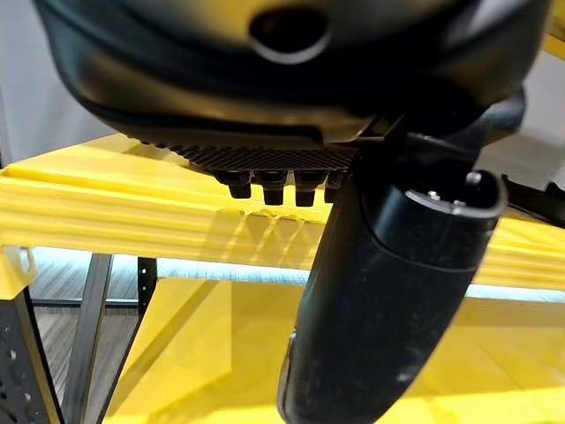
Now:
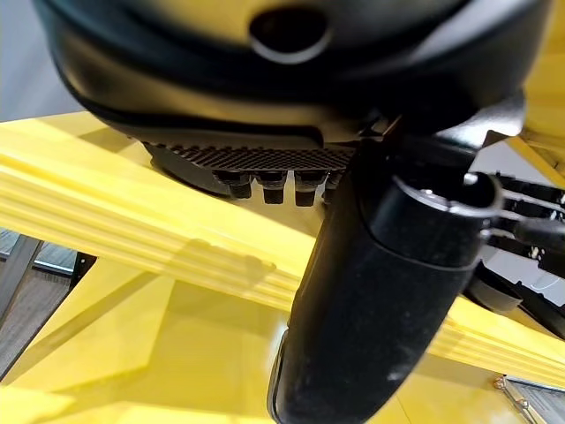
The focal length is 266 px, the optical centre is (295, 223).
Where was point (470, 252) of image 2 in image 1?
on the gripper
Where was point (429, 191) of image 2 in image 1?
on the gripper
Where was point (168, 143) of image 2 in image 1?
on the gripper
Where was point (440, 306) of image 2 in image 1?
on the gripper
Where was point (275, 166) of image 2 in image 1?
on the gripper
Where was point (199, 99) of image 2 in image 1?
on the gripper
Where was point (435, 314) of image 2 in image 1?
on the gripper
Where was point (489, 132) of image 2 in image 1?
on the gripper
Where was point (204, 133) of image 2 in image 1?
on the gripper
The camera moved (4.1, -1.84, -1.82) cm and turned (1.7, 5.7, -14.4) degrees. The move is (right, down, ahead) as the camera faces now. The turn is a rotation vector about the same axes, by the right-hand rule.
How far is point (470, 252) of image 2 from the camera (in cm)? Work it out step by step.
Same point in image 1: it moves with the camera, so can't triangulate
Depth ≈ 5.9 cm
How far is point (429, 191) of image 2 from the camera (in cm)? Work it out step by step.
Same point in image 1: it moves with the camera, so can't triangulate
Depth ≈ 5.6 cm
